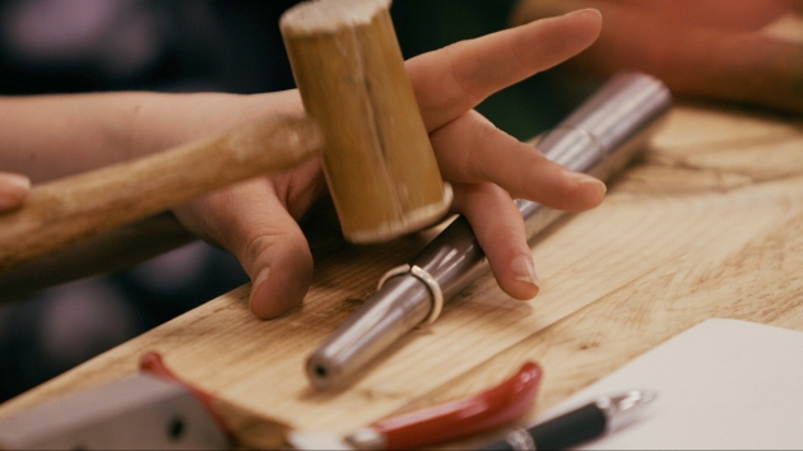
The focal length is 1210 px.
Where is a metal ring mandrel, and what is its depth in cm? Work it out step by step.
Pixel: (458, 243)
Edge pixels: (312, 381), (662, 83)
Size in pixels = √((662 - 312)² + (381 - 83)²) = 460 px
True size ≈ 19.2 cm
Distance = focal length × true size / size in pixels = 1210 × 19.2 / 460 = 50.5 cm
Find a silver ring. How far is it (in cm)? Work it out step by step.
Pixel: (426, 280)
Edge pixels: (394, 268), (442, 306)
Size in pixels = √((442 - 394)² + (306 - 268)²) = 61 px
True size ≈ 2.4 cm
Distance = focal length × true size / size in pixels = 1210 × 2.4 / 61 = 47.6 cm
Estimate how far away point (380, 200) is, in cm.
45.4
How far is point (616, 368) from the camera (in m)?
0.439
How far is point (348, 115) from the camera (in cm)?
44.7
